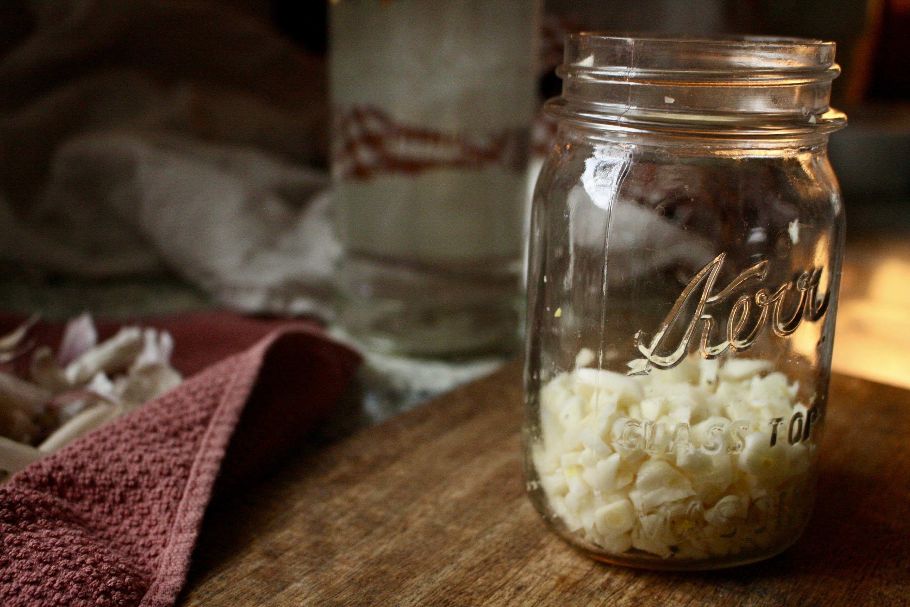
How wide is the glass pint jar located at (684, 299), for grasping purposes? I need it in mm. Around 76mm, I'd say.
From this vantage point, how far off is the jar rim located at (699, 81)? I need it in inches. Close to 12.4in.
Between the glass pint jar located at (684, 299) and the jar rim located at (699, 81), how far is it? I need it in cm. Somewhere around 5.3cm.
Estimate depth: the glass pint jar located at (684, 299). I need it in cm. Maybe 32.6cm.
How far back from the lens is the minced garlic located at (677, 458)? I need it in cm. About 32.1cm from the camera.
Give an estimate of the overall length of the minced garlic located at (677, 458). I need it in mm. 69mm end to end.
